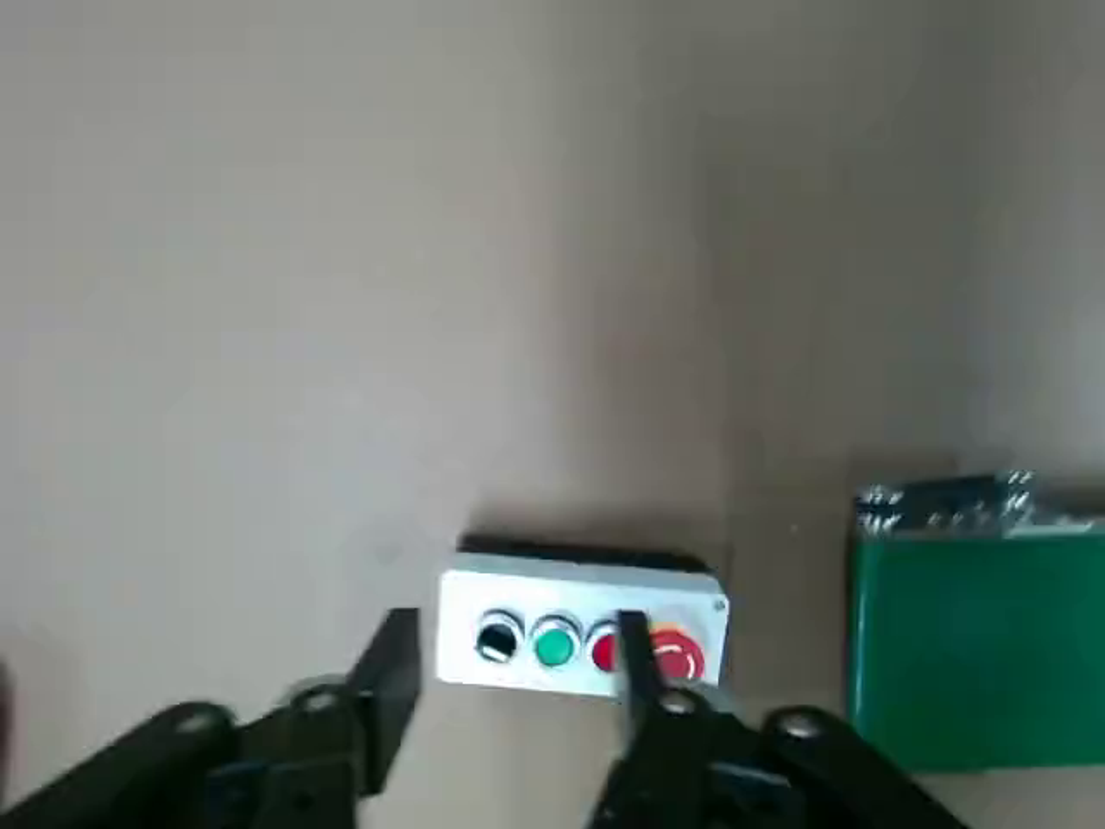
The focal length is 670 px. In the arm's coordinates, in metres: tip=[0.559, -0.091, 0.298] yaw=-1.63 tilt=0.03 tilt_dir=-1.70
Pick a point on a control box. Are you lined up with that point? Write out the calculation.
Control box: pixel (527, 608)
Where the gripper would land: (535, 443)
Error right in the image: about -0.004 m
Error up in the image: about -0.088 m
Image right, in the arm's axes = (cos(yaw), sin(yaw)) = (cos(-1.63), sin(-1.63)) = (-0.059, -0.998)
Image up, in the arm's axes = (-sin(yaw), cos(yaw)) = (0.998, -0.059)
Move = error right * image right + error up * image up = -0.004 * (-0.059, -0.998) + (-0.088) * (0.998, -0.059) = (-0.088, 0.009) m
Goal = tip + move = (0.559, -0.091) + (-0.088, 0.009) = (0.471, -0.082) m
Distance to move = sqrt((-0.088)^2 + 0.009^2) = 0.088 m
Lined up (within 0.02 m)? 0.088 >= 0.02, so no
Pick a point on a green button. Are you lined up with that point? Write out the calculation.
Green button: pixel (555, 646)
Where the gripper would land: (535, 443)
Error right in the image: about 0.011 m
Error up in the image: about -0.108 m
Image right, in the arm's axes = (cos(yaw), sin(yaw)) = (cos(-1.63), sin(-1.63)) = (-0.059, -0.998)
Image up, in the arm's axes = (-sin(yaw), cos(yaw)) = (0.998, -0.059)
Move = error right * image right + error up * image up = 0.011 * (-0.059, -0.998) + (-0.108) * (0.998, -0.059) = (-0.108, -0.005) m
Goal = tip + move = (0.559, -0.091) + (-0.108, -0.005) = (0.451, -0.096) m
Distance to move = sqrt((-0.108)^2 + (-0.005)^2) = 0.108 m
Lined up (within 0.02 m)? 0.108 >= 0.02, so no
